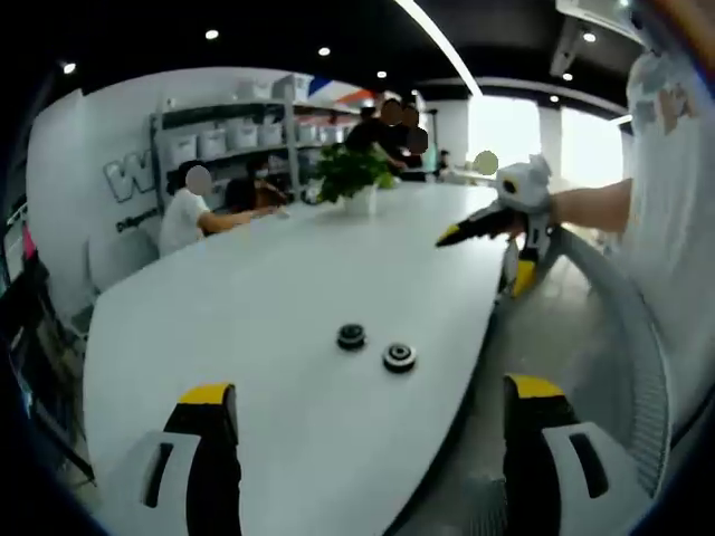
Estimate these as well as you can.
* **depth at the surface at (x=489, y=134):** 152 inches.
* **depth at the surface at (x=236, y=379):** 11 inches.
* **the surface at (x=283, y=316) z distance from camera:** 16 inches.
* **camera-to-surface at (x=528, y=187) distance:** 9 inches.
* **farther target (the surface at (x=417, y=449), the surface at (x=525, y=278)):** The surface at (x=525, y=278).
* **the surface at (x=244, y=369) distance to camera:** 12 inches.
